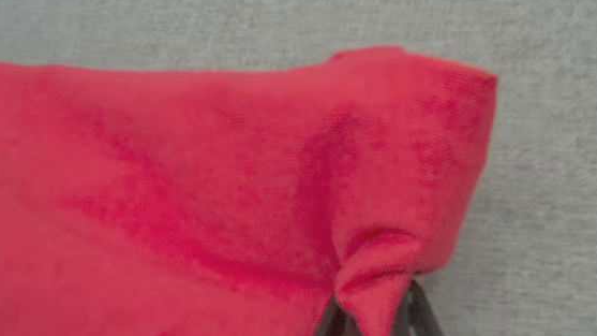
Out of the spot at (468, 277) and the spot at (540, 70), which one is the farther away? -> The spot at (540, 70).
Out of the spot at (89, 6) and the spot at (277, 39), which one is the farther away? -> The spot at (89, 6).
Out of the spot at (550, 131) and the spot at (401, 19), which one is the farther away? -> The spot at (401, 19).
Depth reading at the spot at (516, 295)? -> Around 0.107 m.
